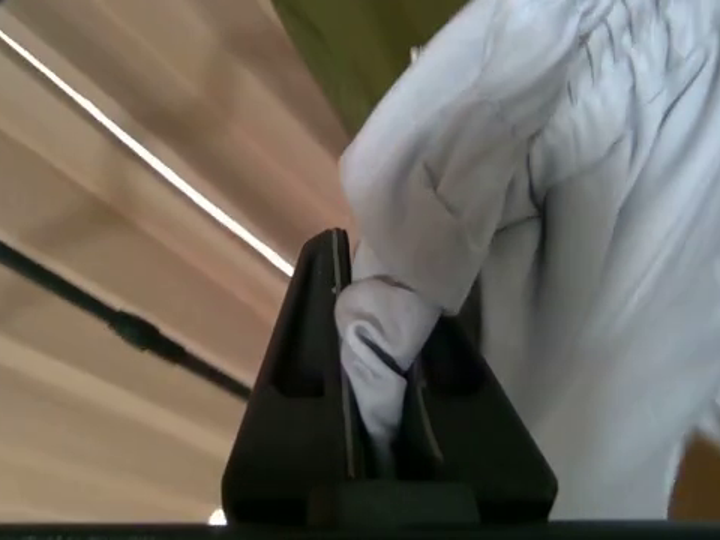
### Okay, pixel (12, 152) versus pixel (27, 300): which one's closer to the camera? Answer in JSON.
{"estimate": "pixel (12, 152)"}

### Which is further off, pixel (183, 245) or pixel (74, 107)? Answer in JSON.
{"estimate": "pixel (183, 245)"}

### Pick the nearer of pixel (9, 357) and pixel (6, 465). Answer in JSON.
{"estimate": "pixel (9, 357)"}

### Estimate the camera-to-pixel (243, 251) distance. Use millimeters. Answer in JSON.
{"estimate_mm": 732}

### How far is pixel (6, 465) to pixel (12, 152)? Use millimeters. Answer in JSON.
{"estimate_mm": 642}

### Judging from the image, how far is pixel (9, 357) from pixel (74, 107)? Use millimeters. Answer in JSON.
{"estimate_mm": 434}

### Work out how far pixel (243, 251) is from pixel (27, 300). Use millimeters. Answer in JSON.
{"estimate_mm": 319}

